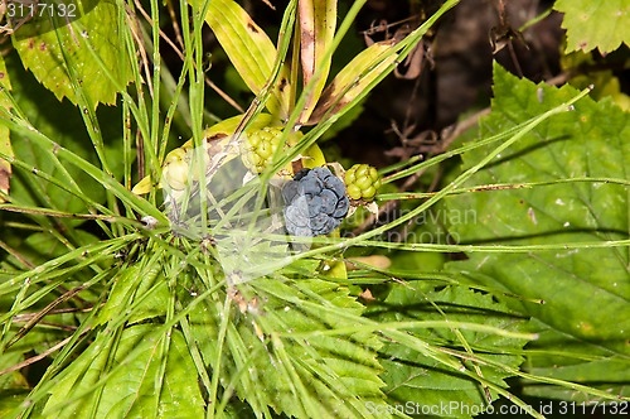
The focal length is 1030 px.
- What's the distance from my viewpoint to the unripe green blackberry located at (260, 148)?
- 22.6 cm
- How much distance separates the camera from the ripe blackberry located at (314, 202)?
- 22.1 cm
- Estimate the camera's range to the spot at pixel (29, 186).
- 30.5 cm
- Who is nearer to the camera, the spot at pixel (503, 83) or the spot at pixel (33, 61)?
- the spot at pixel (33, 61)
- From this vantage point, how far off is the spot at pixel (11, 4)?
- 26.8 cm
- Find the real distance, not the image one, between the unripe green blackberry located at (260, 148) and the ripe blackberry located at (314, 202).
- 1.8 cm
